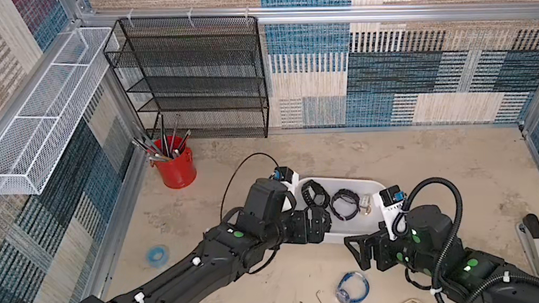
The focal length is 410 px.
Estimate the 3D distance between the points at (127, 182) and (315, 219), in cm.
69.3
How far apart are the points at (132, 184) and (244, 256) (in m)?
0.68
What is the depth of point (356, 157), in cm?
117.0
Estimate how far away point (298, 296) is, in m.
0.91
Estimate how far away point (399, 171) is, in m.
1.15
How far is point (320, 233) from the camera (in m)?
0.77
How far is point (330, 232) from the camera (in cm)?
98.2
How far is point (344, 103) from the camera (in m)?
1.21
